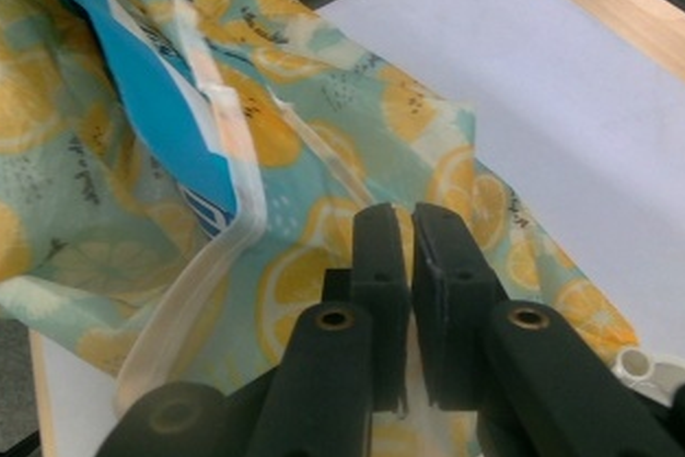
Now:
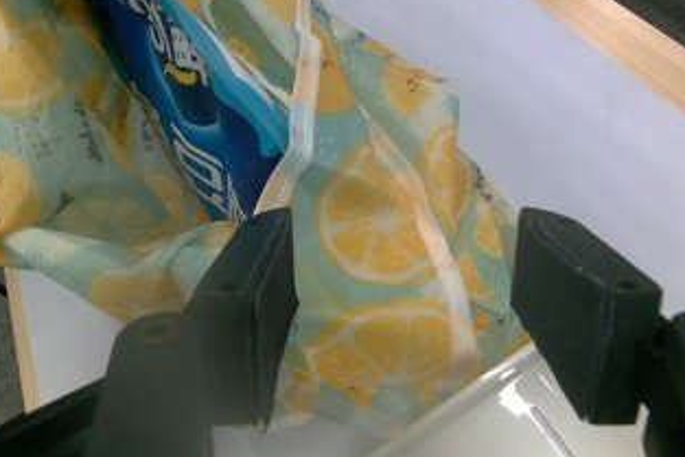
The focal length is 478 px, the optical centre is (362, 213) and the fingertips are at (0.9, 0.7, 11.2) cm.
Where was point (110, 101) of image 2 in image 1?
[114, 133]
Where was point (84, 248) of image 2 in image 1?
[69, 301]
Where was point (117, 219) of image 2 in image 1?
[117, 260]
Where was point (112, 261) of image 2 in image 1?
[98, 318]
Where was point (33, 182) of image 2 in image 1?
[21, 229]
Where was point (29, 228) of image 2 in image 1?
[16, 277]
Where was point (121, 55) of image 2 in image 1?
[118, 87]
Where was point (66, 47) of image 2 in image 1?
[66, 78]
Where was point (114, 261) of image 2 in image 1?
[100, 318]
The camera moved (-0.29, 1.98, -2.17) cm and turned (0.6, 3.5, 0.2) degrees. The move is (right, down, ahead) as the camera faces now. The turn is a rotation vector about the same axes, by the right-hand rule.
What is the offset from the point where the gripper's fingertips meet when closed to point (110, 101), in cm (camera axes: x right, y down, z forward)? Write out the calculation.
In image 1: (114, 133)
Lens distortion: small
Without the rotation = (114, 133) rotated by (-0.6, -3.5, -0.2) degrees = (76, 136)
Shift in y = 136 − 101 = 35 px
Pixels from centre = 136 − 213 = -77 px
Depth = (focal length × move down − pixels from centre × move ahead) / shift = (478 × 1.98 − (-77) × (-2.17)) / 35 = (946.44 − 167.09) / 35 = 779.35 / 35 = 22.3 cm
Right of the camera ≈ -11.9 cm
Down from the camera ≈ -5.3 cm
From the fingertips = (right, down, depth) − fingertips = (-11.9, -5.3, 22.3) − (0.9, 0.7, 11.2) = (-12.8, -6.0, 11.1) cm
Is that point where the fingertips would close? no
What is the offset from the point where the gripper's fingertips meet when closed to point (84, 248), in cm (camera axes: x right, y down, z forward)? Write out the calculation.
In image 1: (69, 301)
Lens distortion: small
Without the rotation = (69, 301) rotated by (-0.6, -3.5, -0.2) degrees = (27, 311)
Shift in y = 311 − 248 = 63 px
Pixels from centre = 311 − 213 = 98 px
Depth = (focal length × move down − pixels from centre × move ahead) / shift = (478 × 1.98 − 98 × (-2.17)) / 63 = (946.44 − (-212.66)) / 63 = 1159.1 / 63 = 18.4 cm
Right of the camera = (x − centre x) × depth / focal length = (84 − 362) × 18.4 / 478 = -10.7 cm
Down from the camera = (y − centre y) × depth / focal length = (248 − 213) × 18.4 / 478 = 1.3 cm
From the fingertips = (right, down, depth) − fingertips = (-10.7, 1.3, 18.4) − (0.9, 0.7, 11.2) = (-11.6, 0.6, 7.2) cm
Is that point where the fingertips would close? no
